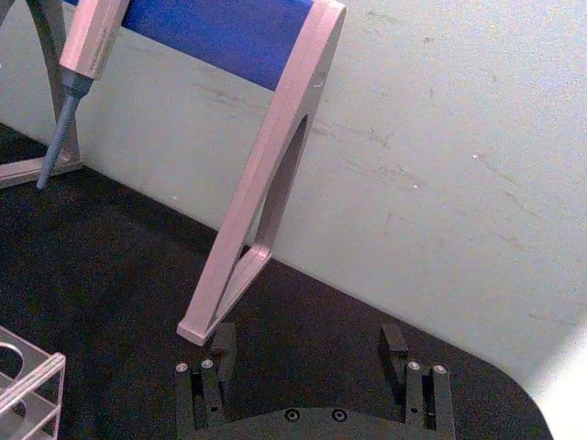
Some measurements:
camera-nearest of pixel <482, 121> and pixel <435, 282> - Pixel <482, 121>.
depth to pixel <326, 324> - 38 centimeters.
pixel <496, 91>/pixel <298, 34> closer to camera - Pixel <298, 34>.
